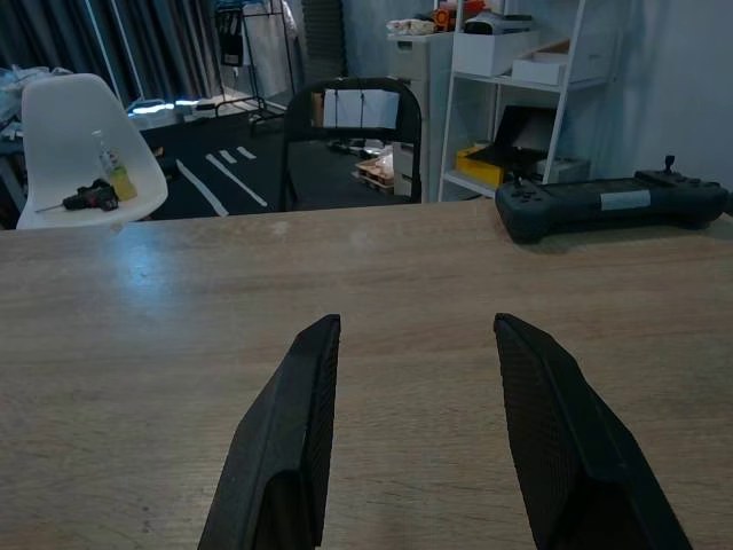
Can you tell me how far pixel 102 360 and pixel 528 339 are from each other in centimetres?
31.6

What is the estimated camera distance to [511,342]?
0.10 metres

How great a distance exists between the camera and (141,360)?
316 mm

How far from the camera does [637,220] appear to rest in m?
0.44

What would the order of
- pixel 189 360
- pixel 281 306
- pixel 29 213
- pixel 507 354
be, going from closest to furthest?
pixel 507 354 < pixel 189 360 < pixel 281 306 < pixel 29 213

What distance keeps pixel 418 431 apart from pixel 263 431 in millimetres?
194

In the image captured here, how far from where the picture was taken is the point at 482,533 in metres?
0.20

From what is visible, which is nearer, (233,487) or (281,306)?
(233,487)

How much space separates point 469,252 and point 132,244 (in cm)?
33.6

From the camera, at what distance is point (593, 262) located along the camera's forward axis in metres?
0.39

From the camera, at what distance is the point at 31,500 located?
0.752ft

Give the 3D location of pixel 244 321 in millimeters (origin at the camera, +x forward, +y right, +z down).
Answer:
(349, -91, 39)

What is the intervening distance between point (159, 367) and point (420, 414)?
177mm

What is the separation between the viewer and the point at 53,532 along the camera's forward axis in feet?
0.70

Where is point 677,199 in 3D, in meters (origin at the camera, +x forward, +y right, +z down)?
(0.423, 0.285, -0.064)

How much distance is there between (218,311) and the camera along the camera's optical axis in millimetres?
363

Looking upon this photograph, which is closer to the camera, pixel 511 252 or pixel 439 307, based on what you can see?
pixel 439 307

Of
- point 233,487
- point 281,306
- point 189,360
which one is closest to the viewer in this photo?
point 233,487

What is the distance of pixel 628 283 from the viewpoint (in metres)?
0.36

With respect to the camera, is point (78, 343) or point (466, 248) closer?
point (78, 343)

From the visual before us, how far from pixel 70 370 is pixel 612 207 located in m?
0.46

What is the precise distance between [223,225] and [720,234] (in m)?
0.48

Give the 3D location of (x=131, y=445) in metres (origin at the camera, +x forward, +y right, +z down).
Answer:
(0.254, -0.129, 0.097)
